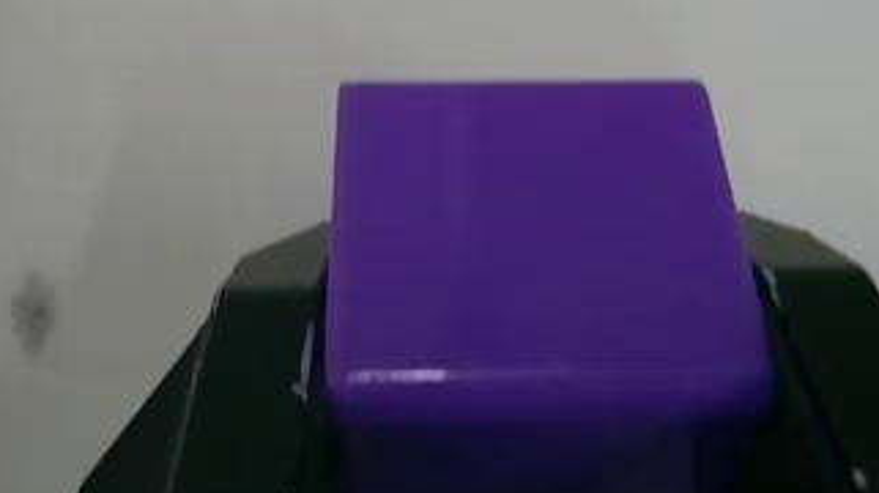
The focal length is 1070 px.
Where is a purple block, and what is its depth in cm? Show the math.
Position in the image: (549, 354)
Edges: (329, 323), (759, 319)
Span in the image = sqrt((759 - 329)^2 + (323 - 319)^2) = 430 px
True span ≈ 2.8 cm
Depth = focal length * true span / span in the image = 1070 * 2.8 / 430 = 7.0 cm
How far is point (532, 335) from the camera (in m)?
0.068
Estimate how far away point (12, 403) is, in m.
0.097
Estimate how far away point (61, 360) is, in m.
0.100
